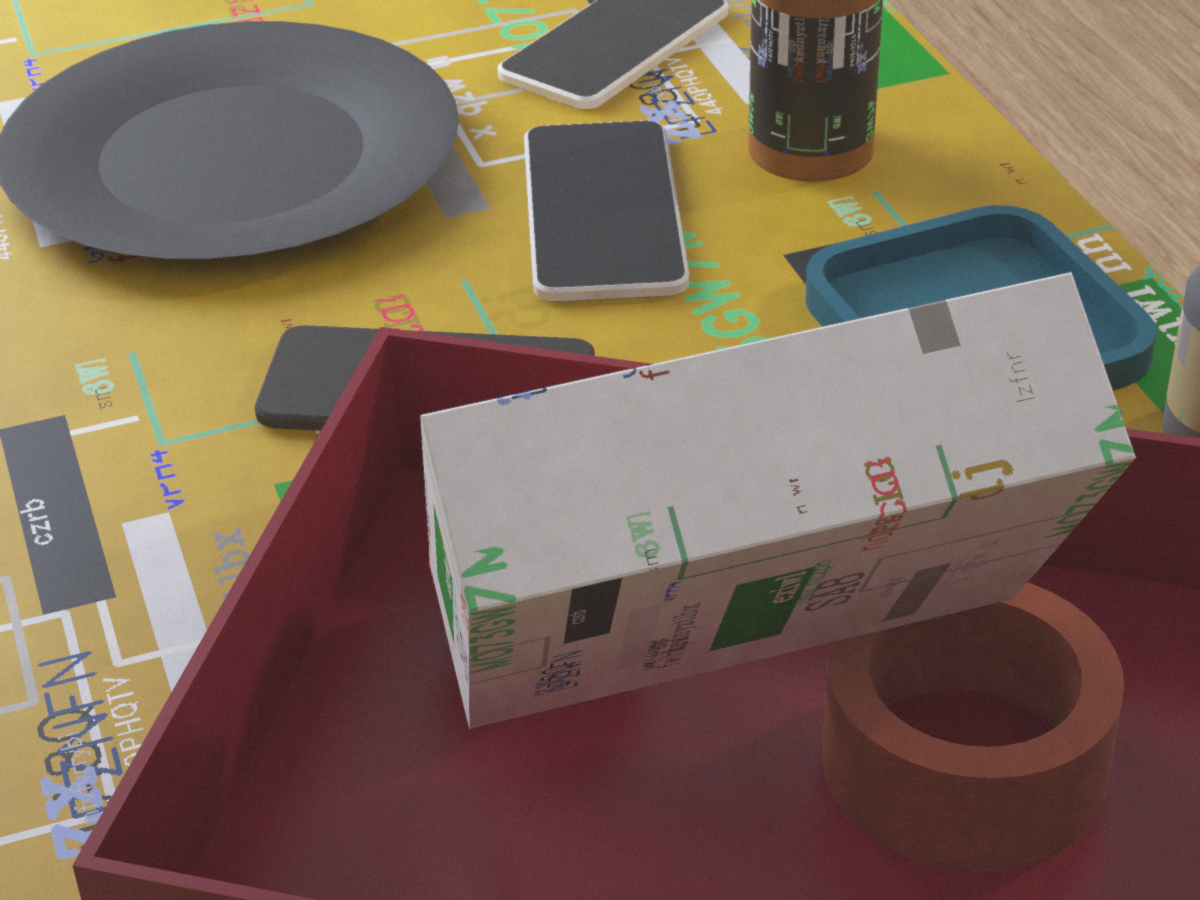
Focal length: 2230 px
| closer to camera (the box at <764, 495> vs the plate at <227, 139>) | the box |
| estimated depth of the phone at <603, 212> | 1.118 m |
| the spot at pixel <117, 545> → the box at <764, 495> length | 0.379 m |
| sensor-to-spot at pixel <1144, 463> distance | 0.868 m |
